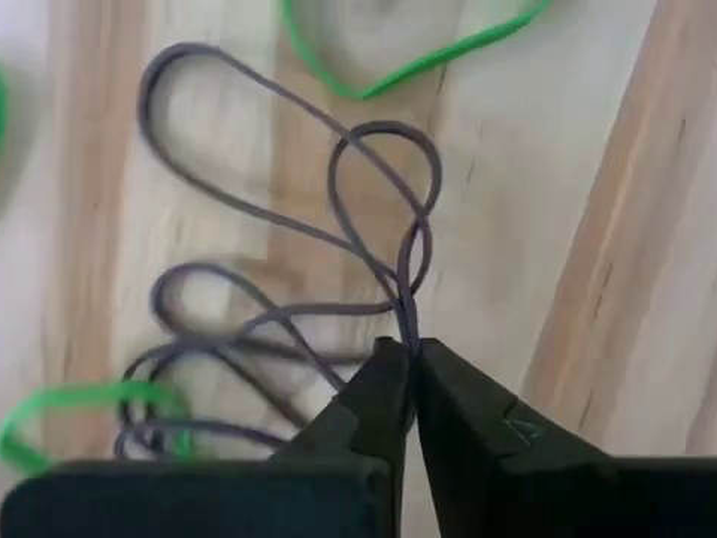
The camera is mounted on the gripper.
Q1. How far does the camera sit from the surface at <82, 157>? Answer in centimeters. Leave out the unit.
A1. 11.0

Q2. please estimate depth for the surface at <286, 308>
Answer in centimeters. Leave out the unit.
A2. 12.7

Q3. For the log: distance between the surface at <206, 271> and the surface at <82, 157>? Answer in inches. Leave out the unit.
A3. 1.5

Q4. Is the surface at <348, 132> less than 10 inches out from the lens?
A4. yep

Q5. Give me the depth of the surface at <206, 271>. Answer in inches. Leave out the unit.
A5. 4.8

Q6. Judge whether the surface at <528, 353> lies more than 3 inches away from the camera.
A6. yep

